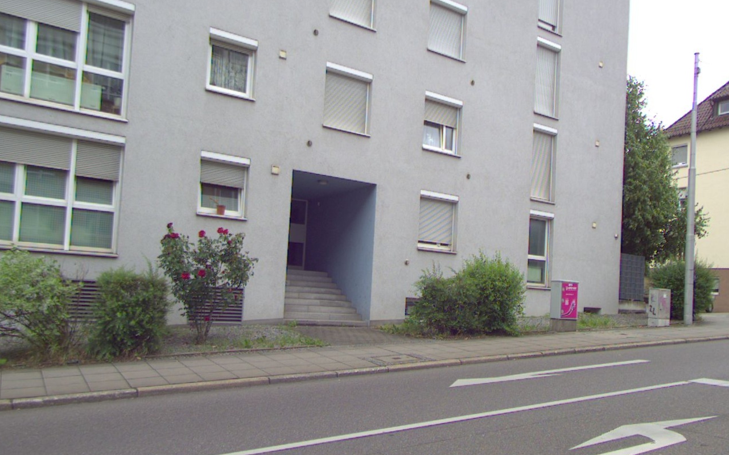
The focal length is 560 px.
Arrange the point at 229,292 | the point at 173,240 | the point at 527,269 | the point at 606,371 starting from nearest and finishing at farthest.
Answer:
the point at 606,371
the point at 229,292
the point at 173,240
the point at 527,269

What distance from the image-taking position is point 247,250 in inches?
513

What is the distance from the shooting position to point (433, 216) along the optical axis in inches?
645

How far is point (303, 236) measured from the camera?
18.4 meters

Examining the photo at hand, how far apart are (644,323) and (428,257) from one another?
6.45 m

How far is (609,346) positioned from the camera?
40.0 feet

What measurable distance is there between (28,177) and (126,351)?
4382 millimetres

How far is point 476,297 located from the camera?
13359 mm

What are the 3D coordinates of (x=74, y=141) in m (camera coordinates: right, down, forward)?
(-5.90, -1.68, 11.28)

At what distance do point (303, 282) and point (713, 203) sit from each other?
106ft

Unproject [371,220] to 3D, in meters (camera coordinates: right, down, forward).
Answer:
(0.18, -0.16, 15.02)

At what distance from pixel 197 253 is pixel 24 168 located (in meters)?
3.99

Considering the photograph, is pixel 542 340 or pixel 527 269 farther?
pixel 527 269

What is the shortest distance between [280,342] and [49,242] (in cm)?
504

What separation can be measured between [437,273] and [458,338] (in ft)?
5.61

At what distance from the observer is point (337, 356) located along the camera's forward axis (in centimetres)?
965

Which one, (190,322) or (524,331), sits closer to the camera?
(190,322)

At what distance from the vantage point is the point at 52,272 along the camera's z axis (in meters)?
8.98

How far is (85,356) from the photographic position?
8729mm

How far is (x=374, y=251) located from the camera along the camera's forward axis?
15008mm

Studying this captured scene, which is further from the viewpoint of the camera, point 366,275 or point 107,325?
point 366,275

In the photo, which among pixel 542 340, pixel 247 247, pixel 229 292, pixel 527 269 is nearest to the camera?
pixel 229 292

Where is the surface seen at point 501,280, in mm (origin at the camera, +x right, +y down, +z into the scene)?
(3249, 1208, 13414)
